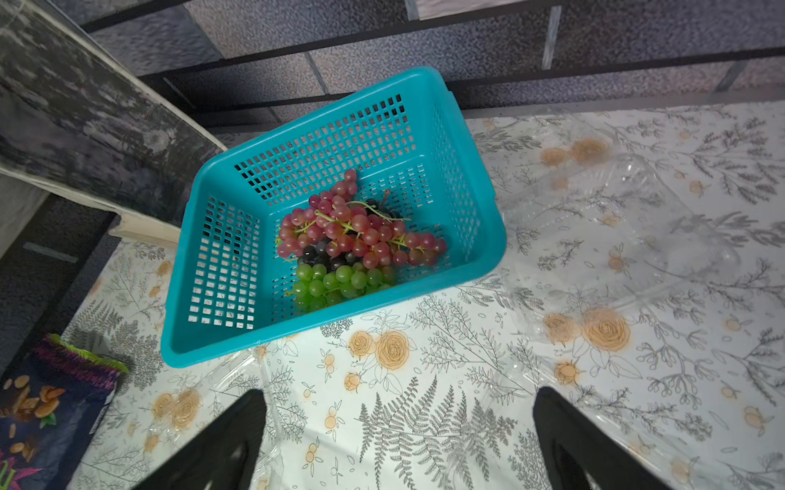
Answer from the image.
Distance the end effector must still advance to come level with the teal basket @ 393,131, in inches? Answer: 13.8 in.
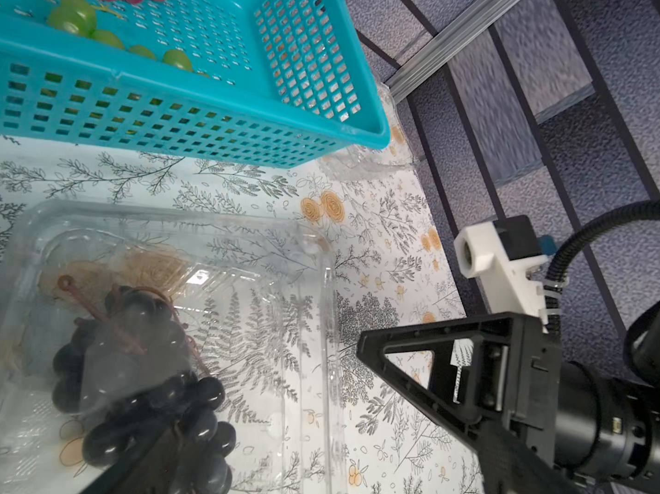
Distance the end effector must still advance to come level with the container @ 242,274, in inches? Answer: 6.4 in.
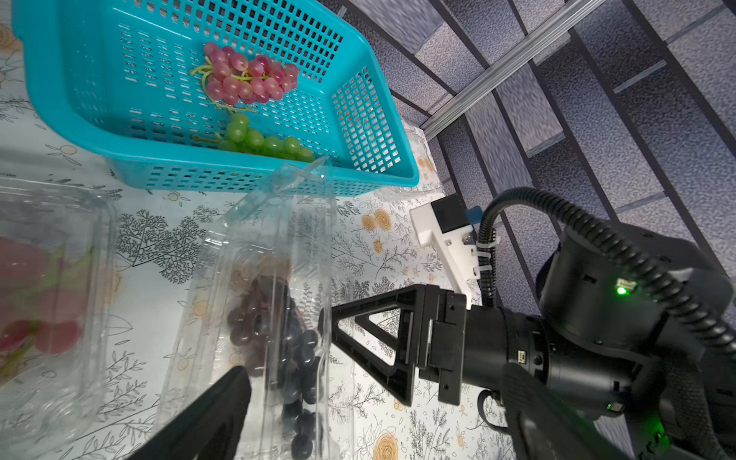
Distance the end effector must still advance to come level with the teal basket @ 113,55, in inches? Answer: 9.1 in.
